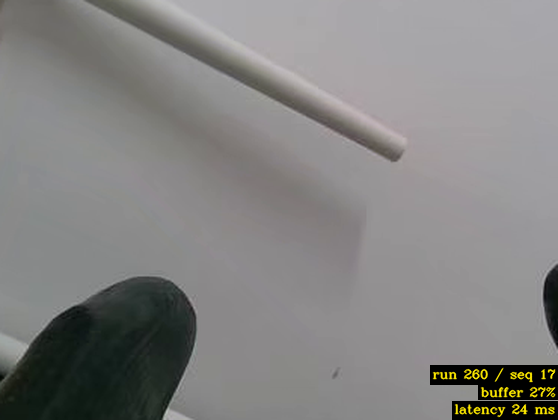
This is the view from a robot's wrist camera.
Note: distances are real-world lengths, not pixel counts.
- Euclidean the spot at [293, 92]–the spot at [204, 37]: 82 mm.
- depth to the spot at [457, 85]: 560 mm.
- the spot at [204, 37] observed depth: 489 mm.
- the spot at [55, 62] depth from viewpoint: 517 mm.
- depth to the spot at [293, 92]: 504 mm.
